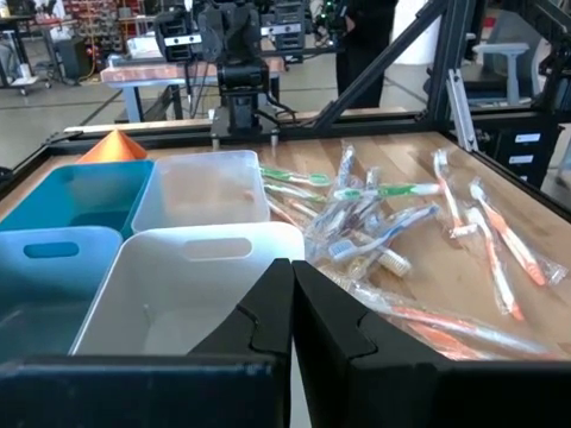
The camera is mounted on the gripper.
<question>Give me the side offset to the white bin @ <205, 190>, measured from the fingertips. A rough figure will do.</question>
<answer>3 in left</answer>
<question>Which side of the fingers is the blue bin @ <25, 275> on, and how far over? A rough figure will do.</question>
<answer>8 in left</answer>
<question>Is the blue bin @ <25, 275> beyond where the jaws end up after a 10 in advance along their pointing direction? True or false?</question>
<answer>false</answer>
